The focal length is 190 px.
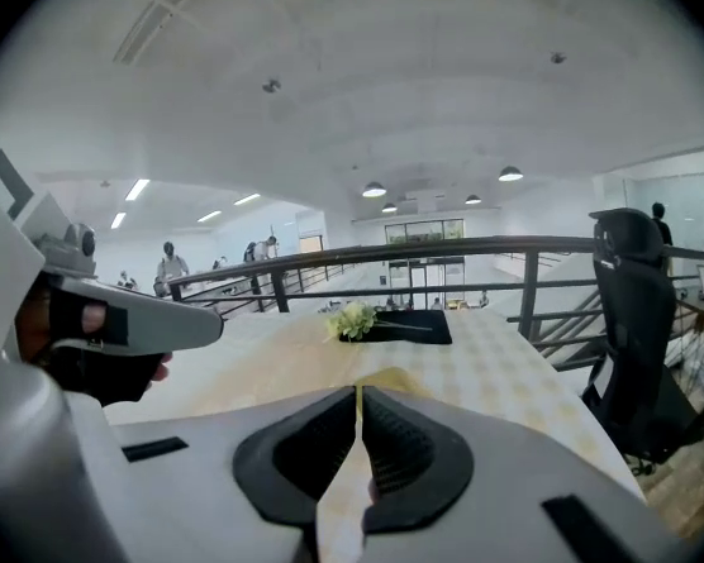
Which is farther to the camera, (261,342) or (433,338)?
(261,342)

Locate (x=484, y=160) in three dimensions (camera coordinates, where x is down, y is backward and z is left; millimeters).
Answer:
(-3417, -4137, -3609)

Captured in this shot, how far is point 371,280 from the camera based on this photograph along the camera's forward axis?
7.654 meters

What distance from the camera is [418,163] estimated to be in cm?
466.9

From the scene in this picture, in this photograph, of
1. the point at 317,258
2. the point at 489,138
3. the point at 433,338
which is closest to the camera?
the point at 433,338

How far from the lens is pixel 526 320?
754 millimetres

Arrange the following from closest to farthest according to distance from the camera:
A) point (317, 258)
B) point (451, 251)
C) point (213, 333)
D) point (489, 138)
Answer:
point (213, 333) < point (451, 251) < point (317, 258) < point (489, 138)

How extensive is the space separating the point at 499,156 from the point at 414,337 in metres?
6.145

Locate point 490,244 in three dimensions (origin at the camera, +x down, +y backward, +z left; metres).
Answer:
(-0.174, -0.748, -0.630)

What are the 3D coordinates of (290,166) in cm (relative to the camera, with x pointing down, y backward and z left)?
(-228.2, -340.2, 121.9)

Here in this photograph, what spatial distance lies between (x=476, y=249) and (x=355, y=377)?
0.769 m

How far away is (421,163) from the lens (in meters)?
4.644

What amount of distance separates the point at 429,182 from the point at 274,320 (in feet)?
20.904

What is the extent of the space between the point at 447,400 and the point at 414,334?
0.834 feet

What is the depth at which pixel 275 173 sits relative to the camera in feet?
10.185

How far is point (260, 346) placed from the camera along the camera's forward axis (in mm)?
581

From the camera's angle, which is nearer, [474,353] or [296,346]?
[474,353]

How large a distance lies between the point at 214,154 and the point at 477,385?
129.67 inches

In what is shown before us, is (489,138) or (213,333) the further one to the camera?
(489,138)

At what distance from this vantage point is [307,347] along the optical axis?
54.9 cm

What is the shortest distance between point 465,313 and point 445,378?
0.377 meters

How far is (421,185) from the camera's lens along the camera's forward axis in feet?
18.282

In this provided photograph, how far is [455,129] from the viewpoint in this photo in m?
3.164
